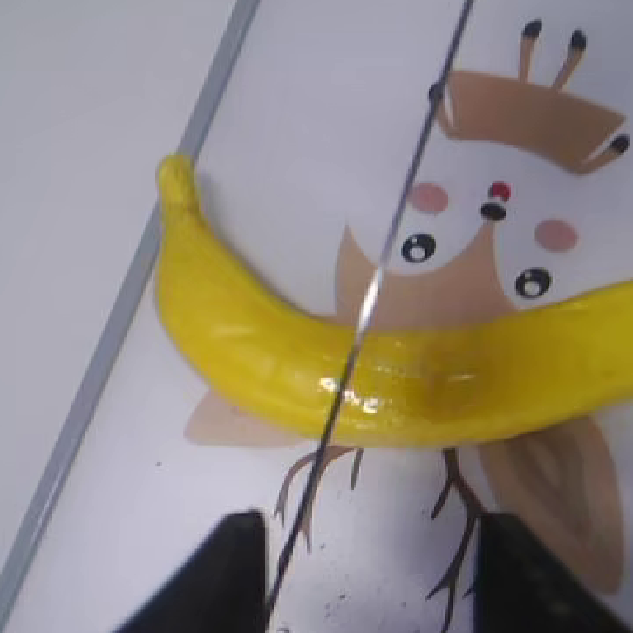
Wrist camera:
Q1. Along the gripper's forward direction, how far do the fingertips have left to the banana? Give it in inches. Leave out the unit.
A1. 4.6

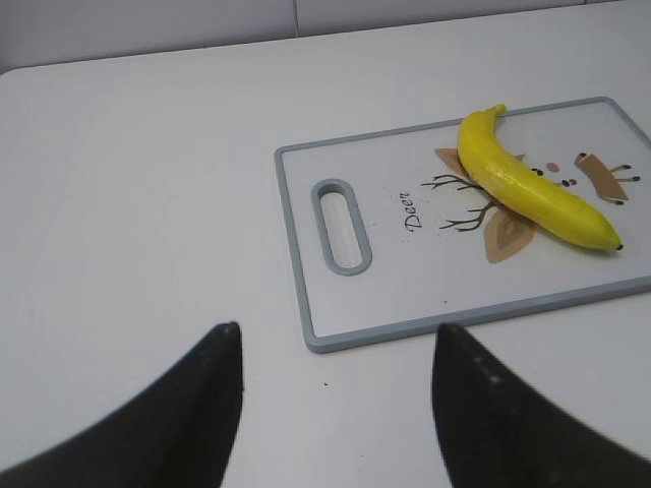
Q2. Along the gripper's forward direction, how far do the fingertips have left to the cutting board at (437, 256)? Give it in inches. Leave out the unit.
A2. 11.2

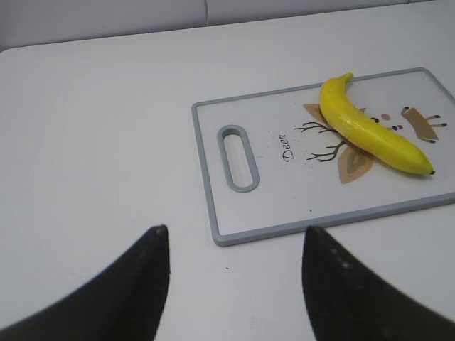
Q3. Along the gripper's forward direction, how far do the fingertips have left to the cutting board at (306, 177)? Give it in inches. Leave out the unit.
A3. 11.3

